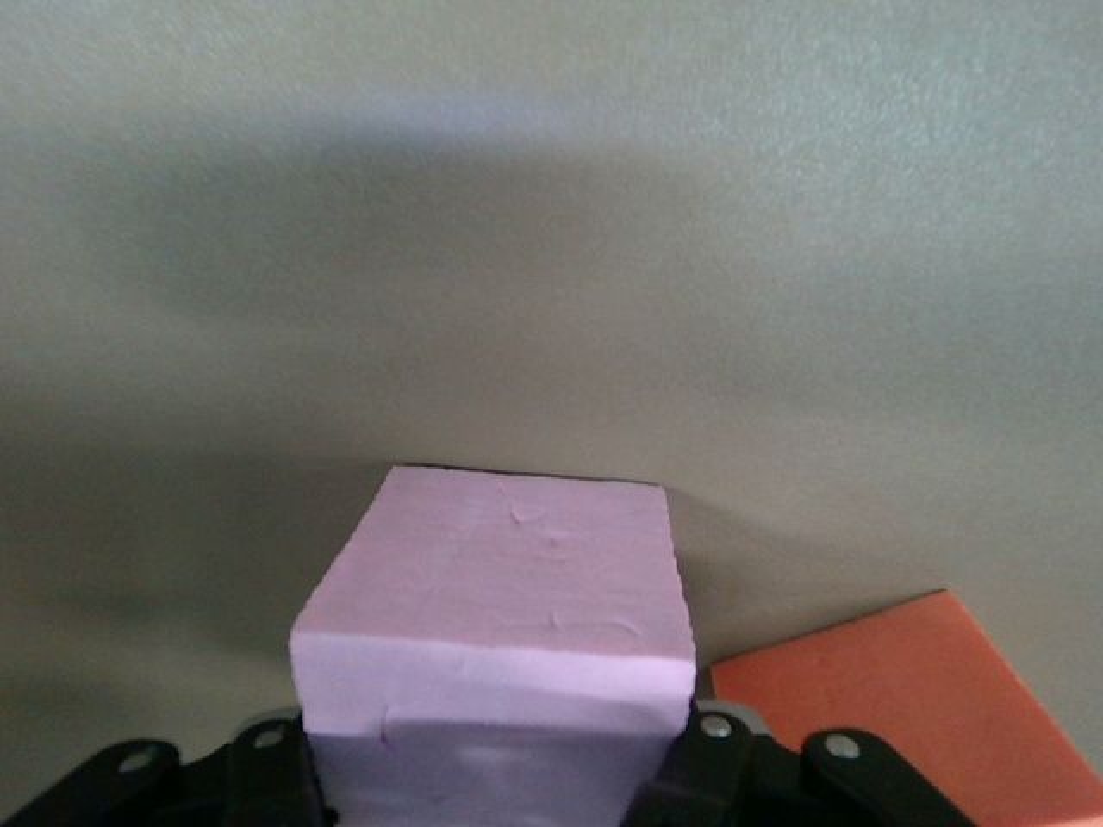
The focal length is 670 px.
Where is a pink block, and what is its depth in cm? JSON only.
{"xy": [492, 645], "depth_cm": 9.6}
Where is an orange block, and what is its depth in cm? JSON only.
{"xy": [909, 672], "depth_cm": 14.2}
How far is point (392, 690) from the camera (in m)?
0.100
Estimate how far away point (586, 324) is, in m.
0.140
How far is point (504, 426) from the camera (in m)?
0.150
